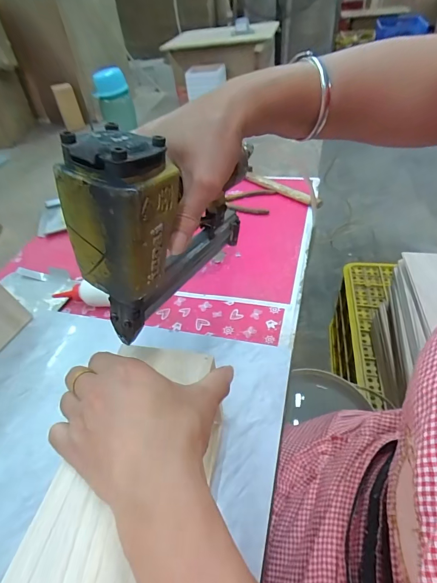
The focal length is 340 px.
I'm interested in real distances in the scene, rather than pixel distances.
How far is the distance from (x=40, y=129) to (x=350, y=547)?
1.427m

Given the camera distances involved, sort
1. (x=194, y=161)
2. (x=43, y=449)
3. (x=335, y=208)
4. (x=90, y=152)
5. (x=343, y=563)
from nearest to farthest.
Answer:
(x=90, y=152)
(x=194, y=161)
(x=343, y=563)
(x=43, y=449)
(x=335, y=208)

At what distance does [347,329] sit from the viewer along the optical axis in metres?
0.999

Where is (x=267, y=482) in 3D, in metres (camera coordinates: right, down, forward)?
(0.049, 0.188, 0.337)

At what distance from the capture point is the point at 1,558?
1.019 ft

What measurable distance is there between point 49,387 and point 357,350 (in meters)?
0.742

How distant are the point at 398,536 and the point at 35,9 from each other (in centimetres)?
136.9

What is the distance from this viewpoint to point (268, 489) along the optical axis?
332mm

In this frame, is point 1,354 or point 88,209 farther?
point 1,354

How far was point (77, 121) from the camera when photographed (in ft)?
3.988

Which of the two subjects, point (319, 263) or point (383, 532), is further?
point (319, 263)

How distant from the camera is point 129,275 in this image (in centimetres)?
22.4

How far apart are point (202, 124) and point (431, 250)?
1.831 meters

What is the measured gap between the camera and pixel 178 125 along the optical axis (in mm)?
242

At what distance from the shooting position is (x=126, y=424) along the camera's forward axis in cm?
20.5

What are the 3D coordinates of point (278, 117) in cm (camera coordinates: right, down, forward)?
(4.8, -13.9, 27.3)

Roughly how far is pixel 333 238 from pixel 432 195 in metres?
0.631

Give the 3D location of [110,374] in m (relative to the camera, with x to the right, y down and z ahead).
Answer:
(-0.077, 0.059, 0.244)

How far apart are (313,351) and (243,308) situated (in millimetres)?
812

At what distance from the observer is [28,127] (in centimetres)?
124.2

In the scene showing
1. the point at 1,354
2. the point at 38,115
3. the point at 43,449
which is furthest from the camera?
the point at 38,115

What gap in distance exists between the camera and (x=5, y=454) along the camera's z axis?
0.375 metres

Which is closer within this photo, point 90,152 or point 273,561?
point 90,152
